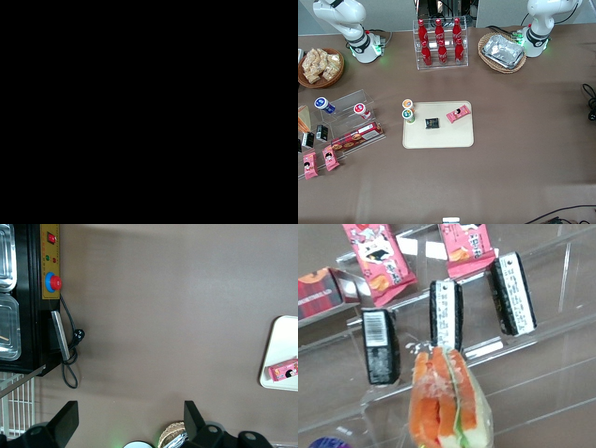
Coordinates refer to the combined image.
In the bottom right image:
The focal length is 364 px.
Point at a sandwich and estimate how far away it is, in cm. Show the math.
Pixel: (453, 424)
Edges: (409, 426), (492, 418)
Span in pixels = √((492 − 409)² + (426 − 418)²) = 83 px
Actual span ≈ 6.0 cm
Distance = focal length × actual span ÷ span in pixels = 364 × 6.0 ÷ 83 = 26.3 cm
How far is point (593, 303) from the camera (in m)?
0.47
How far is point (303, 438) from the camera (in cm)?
36.6
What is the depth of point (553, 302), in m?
0.47
